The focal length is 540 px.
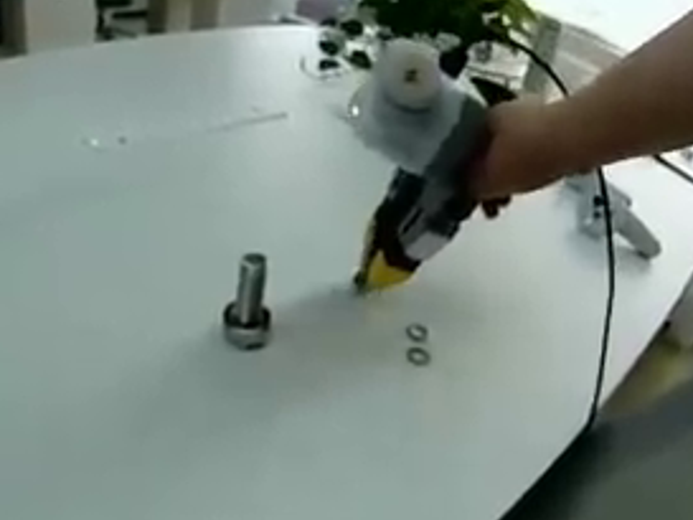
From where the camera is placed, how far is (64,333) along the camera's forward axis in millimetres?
350

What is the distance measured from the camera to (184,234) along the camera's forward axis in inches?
18.96

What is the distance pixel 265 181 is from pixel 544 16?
990mm

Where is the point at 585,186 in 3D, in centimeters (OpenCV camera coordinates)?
(37.4, -12.2, 77.6)

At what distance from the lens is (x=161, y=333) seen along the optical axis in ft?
1.219

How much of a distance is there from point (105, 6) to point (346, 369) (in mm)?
4611

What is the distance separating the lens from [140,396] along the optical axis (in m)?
0.321

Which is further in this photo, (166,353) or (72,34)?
(72,34)

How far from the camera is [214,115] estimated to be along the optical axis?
29.40 inches

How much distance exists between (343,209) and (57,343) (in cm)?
33.2

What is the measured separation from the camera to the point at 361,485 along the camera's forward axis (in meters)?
0.305

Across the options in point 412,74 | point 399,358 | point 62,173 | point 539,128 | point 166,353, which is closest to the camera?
point 412,74

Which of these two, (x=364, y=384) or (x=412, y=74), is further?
(x=364, y=384)

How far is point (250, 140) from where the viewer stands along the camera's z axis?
691 millimetres

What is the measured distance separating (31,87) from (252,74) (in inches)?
15.88

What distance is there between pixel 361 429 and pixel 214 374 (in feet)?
0.351

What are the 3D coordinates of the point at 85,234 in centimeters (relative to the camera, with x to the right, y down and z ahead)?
(-23.8, -2.8, 45.5)

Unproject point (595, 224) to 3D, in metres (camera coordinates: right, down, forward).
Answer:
(0.336, -0.056, 0.668)

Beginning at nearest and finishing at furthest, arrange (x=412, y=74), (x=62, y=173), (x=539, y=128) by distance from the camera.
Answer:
(x=412, y=74) → (x=539, y=128) → (x=62, y=173)

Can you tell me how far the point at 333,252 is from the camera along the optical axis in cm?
50.5

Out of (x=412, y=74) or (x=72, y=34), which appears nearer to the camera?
(x=412, y=74)

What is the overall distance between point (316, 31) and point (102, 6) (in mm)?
3448

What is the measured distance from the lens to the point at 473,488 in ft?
1.045
